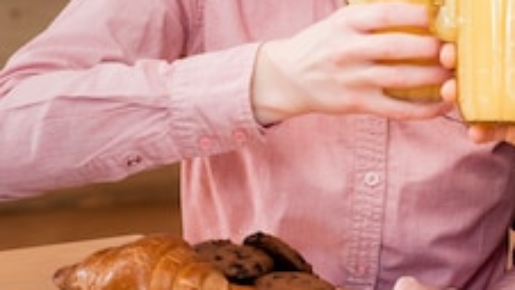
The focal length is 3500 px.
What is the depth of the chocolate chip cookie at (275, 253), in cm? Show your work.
Edges: (258, 232), (309, 273)
Actual span ≈ 4.7 cm
Span in the image = √((309 - 258)² + (273 - 232)²) = 65 px
Distance from the camera = focal length × actual span / span in the image = 3500 × 4.7 / 65 = 253.1 cm
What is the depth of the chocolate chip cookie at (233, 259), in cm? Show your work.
Edges: (195, 244), (271, 271)
Actual span ≈ 5.6 cm
Span in the image = √((271 - 195)² + (271 - 244)²) = 81 px
Distance from the camera = focal length × actual span / span in the image = 3500 × 5.6 / 81 = 242.0 cm
